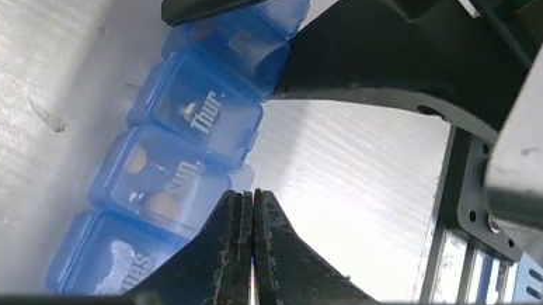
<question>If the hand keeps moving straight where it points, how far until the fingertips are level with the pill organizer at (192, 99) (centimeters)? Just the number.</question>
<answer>4.1</answer>
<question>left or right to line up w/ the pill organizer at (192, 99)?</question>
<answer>left</answer>
